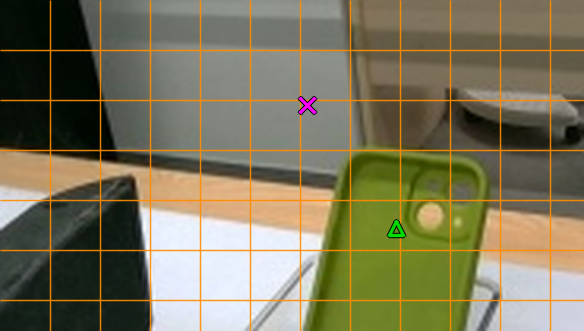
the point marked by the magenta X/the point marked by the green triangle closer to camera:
the point marked by the green triangle
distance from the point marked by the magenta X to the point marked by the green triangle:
140 cm
